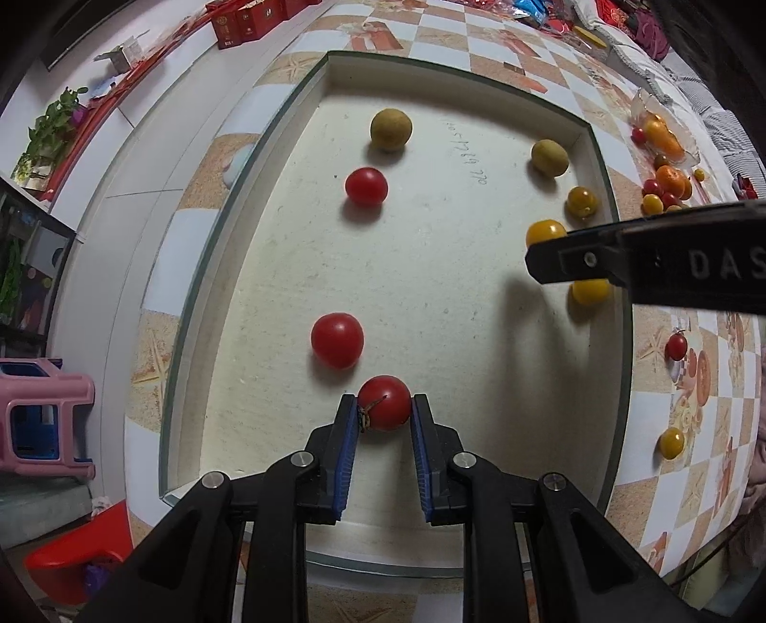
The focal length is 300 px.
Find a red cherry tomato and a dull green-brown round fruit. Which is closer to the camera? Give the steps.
Red cherry tomato: pixel (336, 334), depth ≈ 11.7 cm
Dull green-brown round fruit: pixel (549, 156), depth ≈ 14.7 cm
Comparison: 11.7 < 14.7
Answer: red cherry tomato
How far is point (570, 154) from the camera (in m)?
0.177
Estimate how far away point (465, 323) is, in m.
0.142
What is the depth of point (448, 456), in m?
0.084
